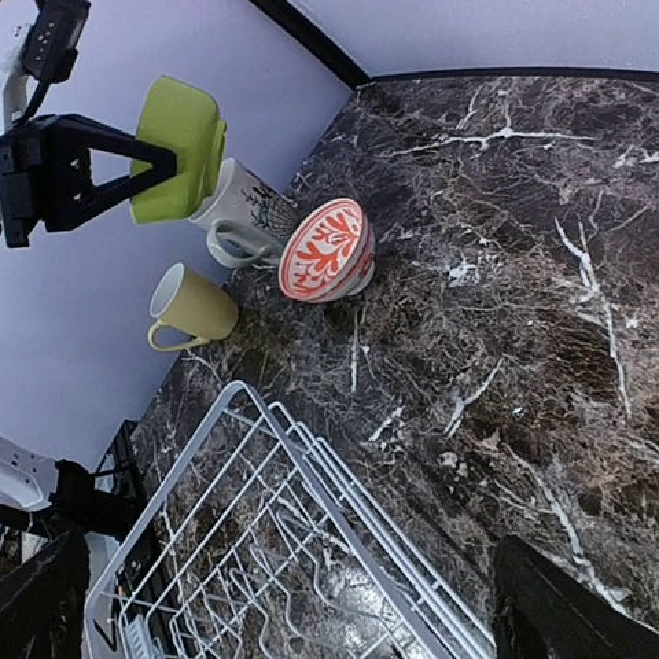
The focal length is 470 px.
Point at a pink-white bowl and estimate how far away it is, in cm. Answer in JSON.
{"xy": [324, 253], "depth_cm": 47.6}
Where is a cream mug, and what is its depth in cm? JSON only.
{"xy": [190, 305], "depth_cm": 58.7}
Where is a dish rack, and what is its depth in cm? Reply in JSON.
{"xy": [282, 562], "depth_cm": 38.9}
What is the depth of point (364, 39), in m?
0.606
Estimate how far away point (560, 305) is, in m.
0.298
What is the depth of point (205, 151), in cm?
29.3
